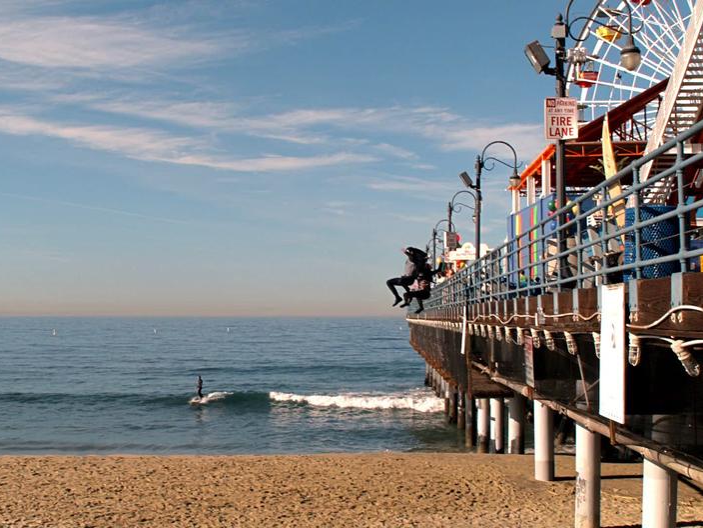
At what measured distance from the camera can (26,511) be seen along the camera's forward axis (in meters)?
13.9

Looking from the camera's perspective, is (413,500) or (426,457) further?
(426,457)

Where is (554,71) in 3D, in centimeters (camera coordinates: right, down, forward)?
(306, -290, 1299)

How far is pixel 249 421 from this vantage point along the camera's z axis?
36.6 meters

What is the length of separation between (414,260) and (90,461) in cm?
1005

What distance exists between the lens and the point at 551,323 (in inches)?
371

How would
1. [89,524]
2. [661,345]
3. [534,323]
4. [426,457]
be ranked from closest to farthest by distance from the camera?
[661,345] < [534,323] < [89,524] < [426,457]

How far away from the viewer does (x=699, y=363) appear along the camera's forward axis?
241 inches

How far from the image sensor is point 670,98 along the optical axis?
2068cm

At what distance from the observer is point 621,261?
8607mm

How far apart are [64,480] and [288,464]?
192 inches

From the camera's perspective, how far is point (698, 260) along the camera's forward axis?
1267 cm

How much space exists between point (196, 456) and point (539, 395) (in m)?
12.2

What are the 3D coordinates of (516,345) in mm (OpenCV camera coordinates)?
(2470, 1218, 12875)

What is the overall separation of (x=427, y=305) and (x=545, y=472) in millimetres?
18274

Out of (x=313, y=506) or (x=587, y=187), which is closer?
(x=313, y=506)

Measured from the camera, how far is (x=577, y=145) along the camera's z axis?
24840mm

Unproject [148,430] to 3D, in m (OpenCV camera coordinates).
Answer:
(-8.03, 6.58, 33.47)

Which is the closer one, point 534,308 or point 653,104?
point 534,308

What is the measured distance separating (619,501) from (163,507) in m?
7.60

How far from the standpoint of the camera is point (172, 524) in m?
13.1

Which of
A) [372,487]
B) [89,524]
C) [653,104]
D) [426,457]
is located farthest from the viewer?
[653,104]

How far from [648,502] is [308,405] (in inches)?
1392
